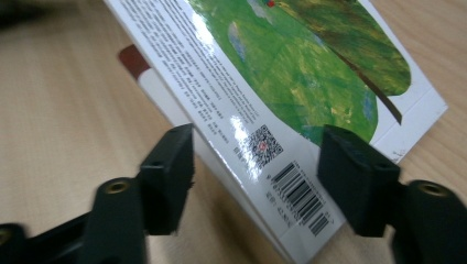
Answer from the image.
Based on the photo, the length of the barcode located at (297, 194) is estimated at 2.4 centimeters.
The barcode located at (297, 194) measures 1.3 centimeters across.
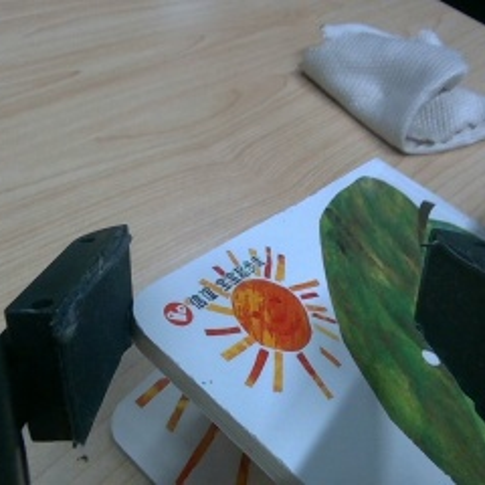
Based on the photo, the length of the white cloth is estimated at 12.4 centimeters.
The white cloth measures 6.9 centimeters across.
